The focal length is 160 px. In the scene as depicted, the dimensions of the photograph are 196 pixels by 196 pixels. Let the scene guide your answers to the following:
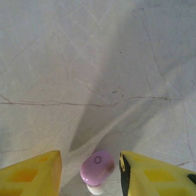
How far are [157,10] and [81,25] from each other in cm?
4.8

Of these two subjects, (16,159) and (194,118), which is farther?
(194,118)

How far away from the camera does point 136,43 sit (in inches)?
3.87

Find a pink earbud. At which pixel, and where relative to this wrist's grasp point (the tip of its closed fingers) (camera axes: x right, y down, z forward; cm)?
(97, 167), offset (0.4, 0.4, -0.3)

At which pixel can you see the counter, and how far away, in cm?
(81, 61), 9.1 cm

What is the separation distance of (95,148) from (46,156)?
0.03m

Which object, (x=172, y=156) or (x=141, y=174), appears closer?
(x=141, y=174)

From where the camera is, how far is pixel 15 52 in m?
0.08

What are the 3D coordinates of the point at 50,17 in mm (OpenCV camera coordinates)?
(-25, -42, 82)

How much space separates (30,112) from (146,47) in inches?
3.11

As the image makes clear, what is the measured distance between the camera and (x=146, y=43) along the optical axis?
0.10 m

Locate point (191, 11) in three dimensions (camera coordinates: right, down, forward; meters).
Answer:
(0.059, -0.055, 0.105)

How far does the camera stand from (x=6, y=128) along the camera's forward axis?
8.5cm

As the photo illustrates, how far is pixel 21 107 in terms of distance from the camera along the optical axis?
8.5cm

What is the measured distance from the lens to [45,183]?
0.205ft

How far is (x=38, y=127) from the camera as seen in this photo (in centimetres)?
9.0

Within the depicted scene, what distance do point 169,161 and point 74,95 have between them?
86 millimetres

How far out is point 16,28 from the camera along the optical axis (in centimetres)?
7.9

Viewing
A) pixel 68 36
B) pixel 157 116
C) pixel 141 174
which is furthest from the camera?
pixel 157 116
